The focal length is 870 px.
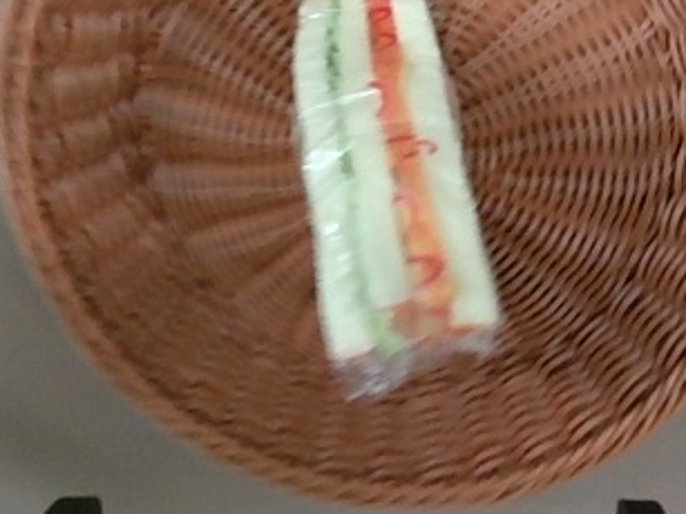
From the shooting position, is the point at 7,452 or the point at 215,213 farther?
the point at 7,452

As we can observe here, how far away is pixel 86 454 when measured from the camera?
1.495ft

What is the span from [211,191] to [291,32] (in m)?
0.08

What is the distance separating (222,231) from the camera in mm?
376

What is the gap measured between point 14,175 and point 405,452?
0.629ft

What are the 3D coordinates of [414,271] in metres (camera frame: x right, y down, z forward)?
(0.021, 0.004, 0.252)

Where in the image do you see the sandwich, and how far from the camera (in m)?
(387, 175), 0.269 m

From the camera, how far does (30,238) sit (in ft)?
1.14

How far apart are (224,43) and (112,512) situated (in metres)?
0.26

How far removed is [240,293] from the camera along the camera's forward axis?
15.18 inches

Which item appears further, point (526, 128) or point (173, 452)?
point (173, 452)

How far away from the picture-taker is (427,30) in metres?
0.29

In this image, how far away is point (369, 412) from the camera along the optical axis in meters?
0.38

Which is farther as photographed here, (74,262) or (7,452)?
(7,452)

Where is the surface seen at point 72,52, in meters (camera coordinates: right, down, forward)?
(-0.101, -0.077, 0.336)

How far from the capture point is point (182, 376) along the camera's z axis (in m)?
0.37

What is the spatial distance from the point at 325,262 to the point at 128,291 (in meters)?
0.14

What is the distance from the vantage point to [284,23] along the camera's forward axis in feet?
1.12
